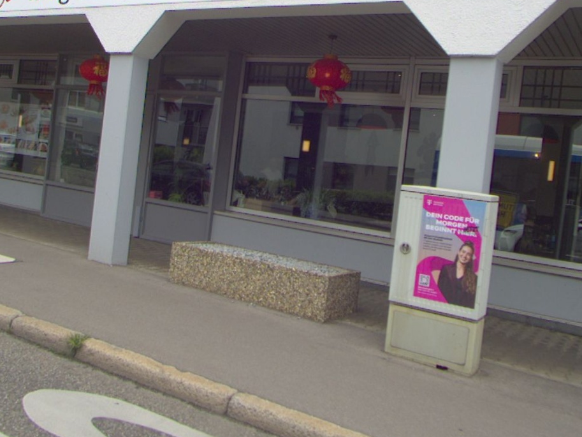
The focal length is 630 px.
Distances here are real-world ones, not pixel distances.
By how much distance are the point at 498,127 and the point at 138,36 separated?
4.32 m

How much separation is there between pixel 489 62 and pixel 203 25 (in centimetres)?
402

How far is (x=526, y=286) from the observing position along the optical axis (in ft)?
24.8

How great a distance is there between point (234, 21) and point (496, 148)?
3607mm

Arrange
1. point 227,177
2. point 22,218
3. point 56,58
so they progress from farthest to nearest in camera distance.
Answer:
point 56,58, point 22,218, point 227,177

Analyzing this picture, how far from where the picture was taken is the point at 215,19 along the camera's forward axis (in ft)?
23.9

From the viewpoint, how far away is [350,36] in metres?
7.68

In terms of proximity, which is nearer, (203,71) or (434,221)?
(434,221)

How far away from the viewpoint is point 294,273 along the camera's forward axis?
6.33 meters

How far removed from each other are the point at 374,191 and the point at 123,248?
7.93 m

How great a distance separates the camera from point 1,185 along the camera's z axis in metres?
12.6

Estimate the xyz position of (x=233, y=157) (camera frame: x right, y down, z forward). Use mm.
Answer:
(-921, -928, 9948)

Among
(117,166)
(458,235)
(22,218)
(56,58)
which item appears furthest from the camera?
(56,58)

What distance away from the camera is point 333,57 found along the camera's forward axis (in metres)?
7.66

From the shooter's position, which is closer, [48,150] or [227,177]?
[227,177]

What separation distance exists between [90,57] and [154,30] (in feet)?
16.7

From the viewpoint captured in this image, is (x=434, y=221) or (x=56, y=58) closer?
(x=434, y=221)

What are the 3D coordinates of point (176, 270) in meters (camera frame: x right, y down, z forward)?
(-1.30, 0.56, 7.12)

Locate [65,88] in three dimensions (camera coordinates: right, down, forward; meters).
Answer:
(-4.23, -2.33, 11.54)

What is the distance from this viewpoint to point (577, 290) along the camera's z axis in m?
7.29

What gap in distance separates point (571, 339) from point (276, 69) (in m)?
5.94

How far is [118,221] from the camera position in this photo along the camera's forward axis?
25.2 ft

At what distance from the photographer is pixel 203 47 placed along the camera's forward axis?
9.66 meters
